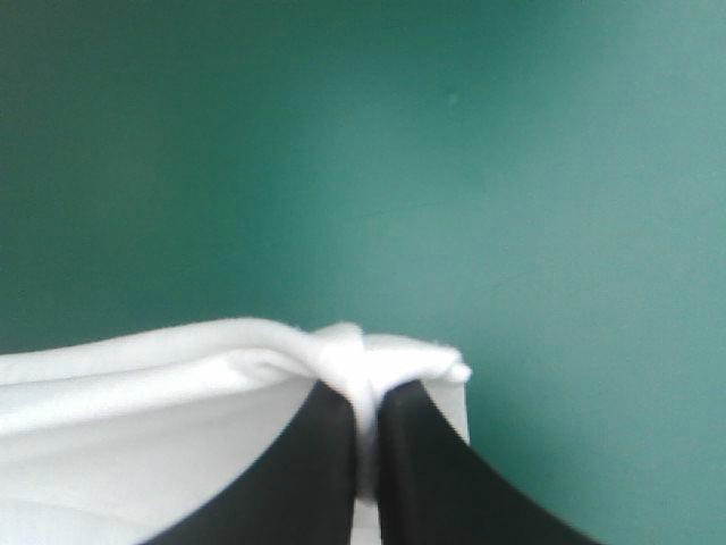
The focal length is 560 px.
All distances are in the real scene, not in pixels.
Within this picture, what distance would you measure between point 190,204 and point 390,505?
8.13 inches

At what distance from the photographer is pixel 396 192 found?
0.243 meters

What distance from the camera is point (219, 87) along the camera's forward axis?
0.271m

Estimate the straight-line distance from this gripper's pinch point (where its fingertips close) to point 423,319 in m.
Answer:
0.108

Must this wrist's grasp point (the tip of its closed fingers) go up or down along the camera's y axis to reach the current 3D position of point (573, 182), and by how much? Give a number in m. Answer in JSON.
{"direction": "up", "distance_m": 0.058}

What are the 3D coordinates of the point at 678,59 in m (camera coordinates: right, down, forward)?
(0.131, -0.077, 0.234)

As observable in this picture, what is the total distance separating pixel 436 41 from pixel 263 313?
14.5 cm

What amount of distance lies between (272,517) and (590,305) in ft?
0.597

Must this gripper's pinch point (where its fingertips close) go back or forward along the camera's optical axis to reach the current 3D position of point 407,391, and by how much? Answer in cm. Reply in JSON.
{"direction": "back", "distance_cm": 2.3}

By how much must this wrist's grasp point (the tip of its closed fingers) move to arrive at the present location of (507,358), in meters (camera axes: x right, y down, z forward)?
(0.055, 0.011, 0.095)

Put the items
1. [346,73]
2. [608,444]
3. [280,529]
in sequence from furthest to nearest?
[346,73]
[608,444]
[280,529]

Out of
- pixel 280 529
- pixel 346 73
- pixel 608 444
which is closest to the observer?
pixel 280 529

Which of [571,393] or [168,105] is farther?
[168,105]

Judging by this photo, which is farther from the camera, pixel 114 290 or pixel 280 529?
pixel 114 290

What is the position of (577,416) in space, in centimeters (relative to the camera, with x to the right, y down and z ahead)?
(8.0, 6.3, 20.8)

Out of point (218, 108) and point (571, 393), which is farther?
point (218, 108)

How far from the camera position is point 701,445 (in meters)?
0.199

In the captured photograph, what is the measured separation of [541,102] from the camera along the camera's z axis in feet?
0.788

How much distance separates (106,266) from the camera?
26.0cm

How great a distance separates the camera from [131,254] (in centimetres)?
25.9

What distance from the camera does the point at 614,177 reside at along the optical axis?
0.227 metres

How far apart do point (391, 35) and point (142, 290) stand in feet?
0.534

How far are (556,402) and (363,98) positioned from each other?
0.152 m

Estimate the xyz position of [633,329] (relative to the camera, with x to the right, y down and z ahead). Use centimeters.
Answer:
(10.2, 3.1, 21.2)

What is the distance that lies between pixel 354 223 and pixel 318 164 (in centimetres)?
3.3

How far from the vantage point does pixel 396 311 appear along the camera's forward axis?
23.0cm

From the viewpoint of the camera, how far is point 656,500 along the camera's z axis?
0.197 meters
